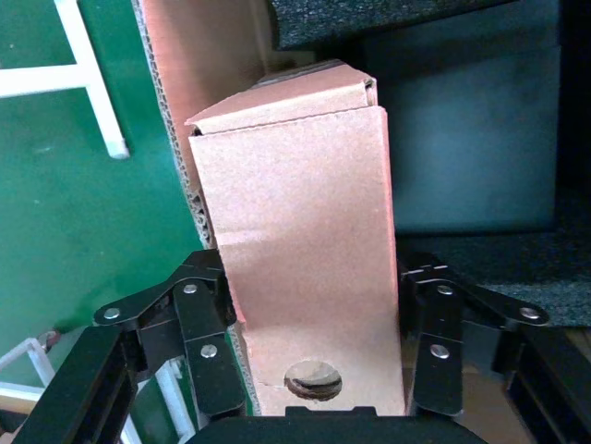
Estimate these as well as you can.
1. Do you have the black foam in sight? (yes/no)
yes
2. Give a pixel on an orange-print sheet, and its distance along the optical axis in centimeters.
I can't find the orange-print sheet in this picture.
